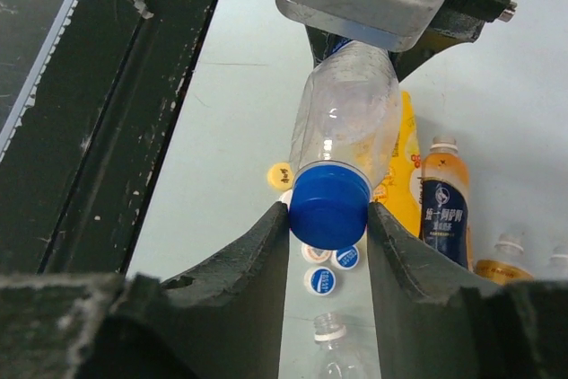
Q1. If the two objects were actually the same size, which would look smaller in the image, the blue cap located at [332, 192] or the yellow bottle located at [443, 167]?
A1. the yellow bottle

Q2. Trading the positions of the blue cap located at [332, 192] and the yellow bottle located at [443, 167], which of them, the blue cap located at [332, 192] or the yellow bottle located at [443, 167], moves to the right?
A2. the blue cap

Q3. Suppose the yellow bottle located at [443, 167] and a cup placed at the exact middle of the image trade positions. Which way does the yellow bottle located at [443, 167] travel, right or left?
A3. left

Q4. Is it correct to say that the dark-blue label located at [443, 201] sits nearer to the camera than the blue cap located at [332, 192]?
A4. no

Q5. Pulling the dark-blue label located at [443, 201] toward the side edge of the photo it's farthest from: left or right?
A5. left

